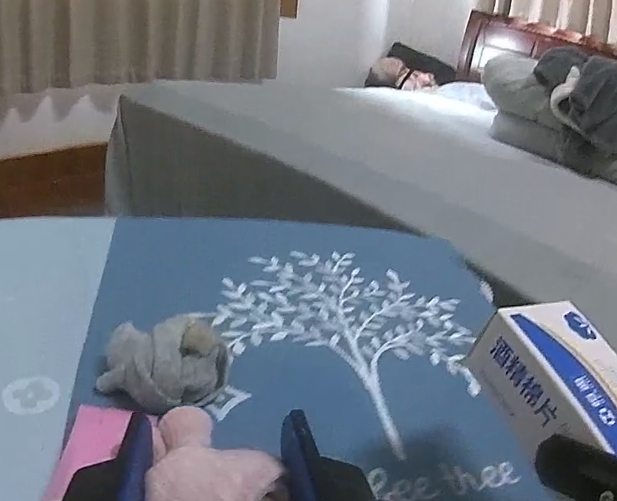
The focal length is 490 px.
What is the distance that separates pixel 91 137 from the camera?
1965mm

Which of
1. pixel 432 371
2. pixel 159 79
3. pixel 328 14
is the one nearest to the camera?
pixel 432 371

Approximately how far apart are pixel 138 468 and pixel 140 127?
4.964 ft

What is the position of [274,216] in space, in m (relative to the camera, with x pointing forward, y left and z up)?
(0.995, 0.070, 0.070)

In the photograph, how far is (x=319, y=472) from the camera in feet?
0.30

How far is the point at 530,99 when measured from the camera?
148.7cm

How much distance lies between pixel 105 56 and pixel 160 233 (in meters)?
1.77

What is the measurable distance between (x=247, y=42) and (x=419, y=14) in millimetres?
1367

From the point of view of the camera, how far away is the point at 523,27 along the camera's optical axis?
2.36 metres

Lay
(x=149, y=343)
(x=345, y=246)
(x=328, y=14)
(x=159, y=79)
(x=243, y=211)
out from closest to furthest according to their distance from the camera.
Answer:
1. (x=149, y=343)
2. (x=345, y=246)
3. (x=243, y=211)
4. (x=159, y=79)
5. (x=328, y=14)

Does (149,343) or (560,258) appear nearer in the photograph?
(149,343)

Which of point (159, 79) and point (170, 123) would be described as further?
point (159, 79)

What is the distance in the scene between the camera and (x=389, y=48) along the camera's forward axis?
295.3cm

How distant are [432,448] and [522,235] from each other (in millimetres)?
531

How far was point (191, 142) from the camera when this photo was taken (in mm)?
1223

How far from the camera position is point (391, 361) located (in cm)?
30.4

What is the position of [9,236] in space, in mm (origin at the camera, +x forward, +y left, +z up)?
(372, 264, 18)

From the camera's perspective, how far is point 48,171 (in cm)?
186.7

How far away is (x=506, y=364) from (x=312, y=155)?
825 millimetres

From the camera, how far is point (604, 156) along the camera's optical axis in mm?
1299

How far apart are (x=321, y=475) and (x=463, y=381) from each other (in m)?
0.23

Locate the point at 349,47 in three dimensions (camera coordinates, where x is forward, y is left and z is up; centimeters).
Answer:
(276.3, -29.0, 123.3)
